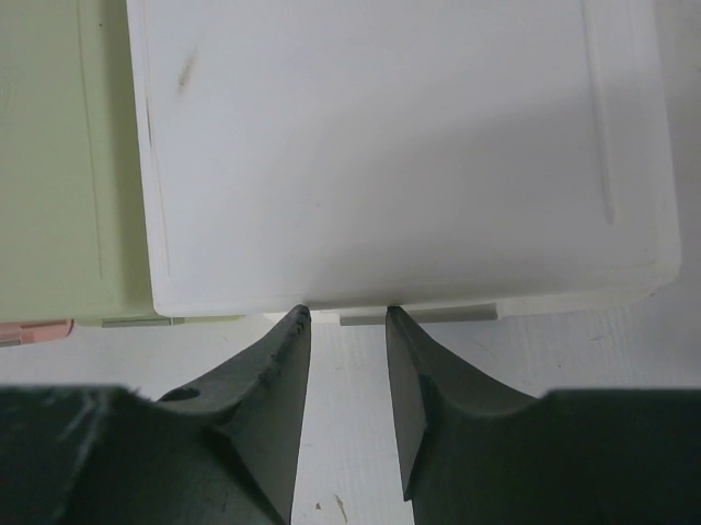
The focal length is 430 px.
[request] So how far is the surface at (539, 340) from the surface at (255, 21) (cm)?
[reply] Approx. 17.5 centimeters.
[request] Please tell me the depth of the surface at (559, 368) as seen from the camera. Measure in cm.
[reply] Approx. 18.5 centimeters.
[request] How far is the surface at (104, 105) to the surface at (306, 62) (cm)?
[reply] Approx. 11.2 centimeters.
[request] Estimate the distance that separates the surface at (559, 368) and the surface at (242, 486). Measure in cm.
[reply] Approx. 16.3 centimeters.
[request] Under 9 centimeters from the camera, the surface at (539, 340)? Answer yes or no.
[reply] No.
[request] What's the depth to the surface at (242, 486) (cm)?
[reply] Approx. 6.3 centimeters.
